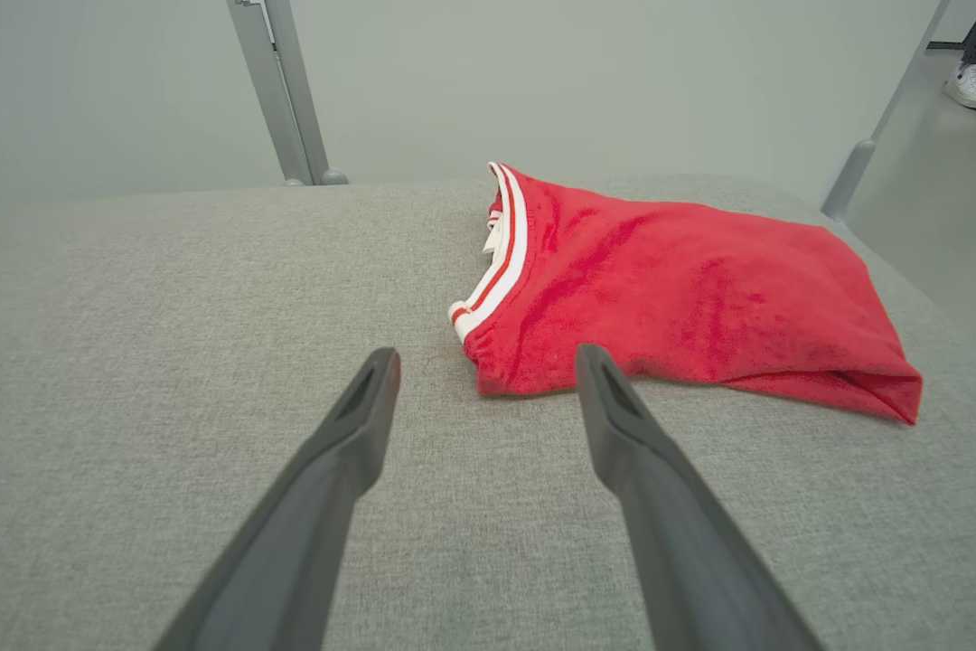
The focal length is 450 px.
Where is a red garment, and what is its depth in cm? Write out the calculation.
Location: (722, 297)
Edges: (485, 277), (904, 359)
Span in the image = sqrt((904 - 485)^2 + (359 - 277)^2) = 427 px
Physical span ≈ 18.9 cm
Depth = focal length * physical span / span in the image = 450 * 18.9 / 427 = 19.9 cm
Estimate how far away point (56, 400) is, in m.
0.20
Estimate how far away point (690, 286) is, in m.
0.22
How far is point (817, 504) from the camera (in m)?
0.17
